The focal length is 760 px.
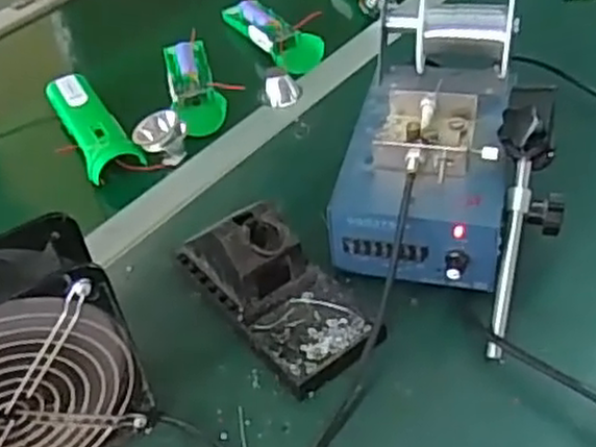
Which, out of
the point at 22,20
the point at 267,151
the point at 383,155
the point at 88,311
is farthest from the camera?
the point at 22,20

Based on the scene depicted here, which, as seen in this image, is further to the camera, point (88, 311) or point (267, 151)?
point (267, 151)

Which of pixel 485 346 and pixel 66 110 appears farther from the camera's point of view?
pixel 66 110

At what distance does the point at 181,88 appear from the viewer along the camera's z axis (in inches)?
27.65

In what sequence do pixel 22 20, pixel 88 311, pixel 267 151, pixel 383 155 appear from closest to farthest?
pixel 88 311, pixel 383 155, pixel 267 151, pixel 22 20

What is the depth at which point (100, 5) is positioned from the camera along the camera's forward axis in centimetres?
94.7

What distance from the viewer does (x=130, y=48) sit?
3.264 feet

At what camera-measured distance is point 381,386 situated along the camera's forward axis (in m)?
0.487

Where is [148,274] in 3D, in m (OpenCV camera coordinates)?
(-0.114, 0.039, 0.577)

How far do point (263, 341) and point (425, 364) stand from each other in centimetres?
10.7

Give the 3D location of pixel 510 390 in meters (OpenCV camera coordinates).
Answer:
(0.131, 0.103, 0.478)

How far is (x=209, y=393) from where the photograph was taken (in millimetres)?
497

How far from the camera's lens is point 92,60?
38.38 inches

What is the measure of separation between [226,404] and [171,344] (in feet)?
0.219

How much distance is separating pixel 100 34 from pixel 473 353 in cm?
67.5

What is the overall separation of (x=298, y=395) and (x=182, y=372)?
81 mm

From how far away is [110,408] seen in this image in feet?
1.475

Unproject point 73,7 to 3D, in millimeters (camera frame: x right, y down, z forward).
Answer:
(-277, -266, 928)

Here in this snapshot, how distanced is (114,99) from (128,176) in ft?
1.235

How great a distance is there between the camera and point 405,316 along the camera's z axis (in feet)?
1.719

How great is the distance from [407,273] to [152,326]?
185 mm

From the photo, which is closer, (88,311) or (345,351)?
(88,311)

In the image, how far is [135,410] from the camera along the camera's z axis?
46.4 centimetres
